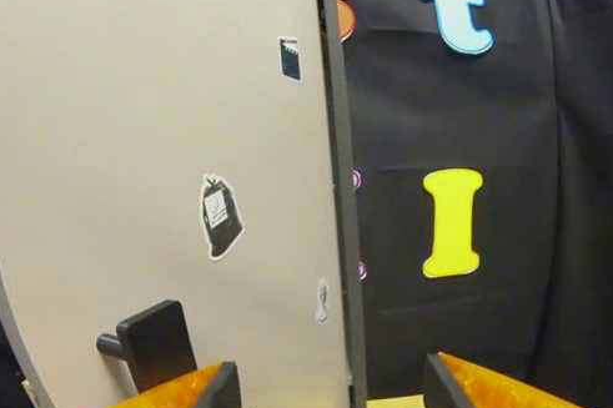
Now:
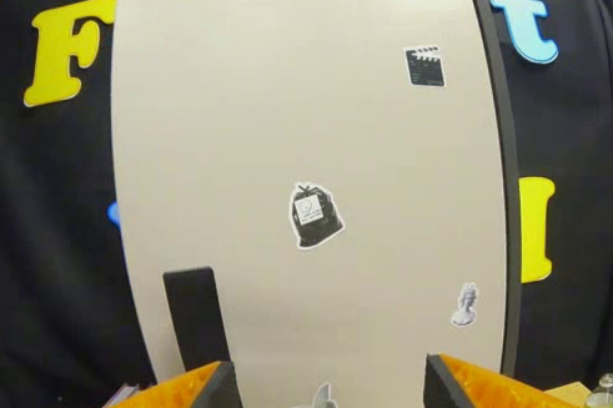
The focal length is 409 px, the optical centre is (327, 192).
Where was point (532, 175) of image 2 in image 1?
[454, 167]
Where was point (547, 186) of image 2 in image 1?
[474, 179]
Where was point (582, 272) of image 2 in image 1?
[515, 267]
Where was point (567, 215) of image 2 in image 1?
[498, 208]
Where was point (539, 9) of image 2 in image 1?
out of view
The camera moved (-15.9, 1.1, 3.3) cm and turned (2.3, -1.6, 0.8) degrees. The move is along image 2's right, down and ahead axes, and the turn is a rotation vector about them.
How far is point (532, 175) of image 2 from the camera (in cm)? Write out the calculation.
In image 1: (454, 167)
Lens distortion: too large to triangulate
Depth by eye ≈ 89.9 cm
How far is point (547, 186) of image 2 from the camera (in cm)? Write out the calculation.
In image 1: (474, 179)
Lens distortion: too large to triangulate
Depth by eye ≈ 90.7 cm
